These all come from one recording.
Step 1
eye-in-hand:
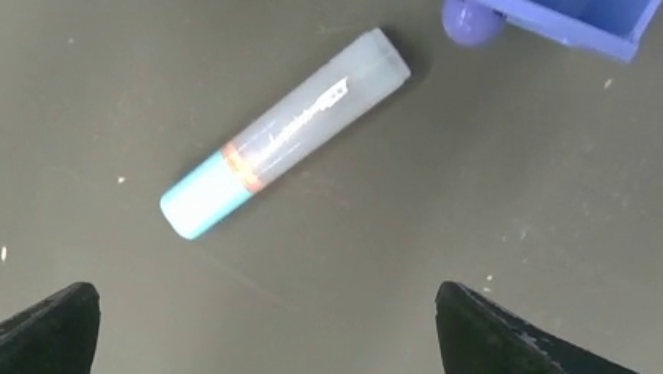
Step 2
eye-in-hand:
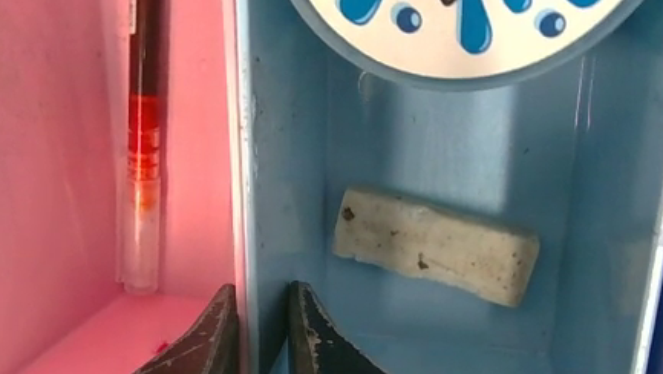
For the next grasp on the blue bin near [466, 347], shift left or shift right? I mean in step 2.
Hmm, right.
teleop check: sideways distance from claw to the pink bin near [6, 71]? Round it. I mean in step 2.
6 cm left, approximately.
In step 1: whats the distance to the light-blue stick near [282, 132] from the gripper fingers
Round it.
I'd put it at 10 cm.
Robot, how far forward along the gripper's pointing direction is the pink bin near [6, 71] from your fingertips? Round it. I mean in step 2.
Around 4 cm forward.
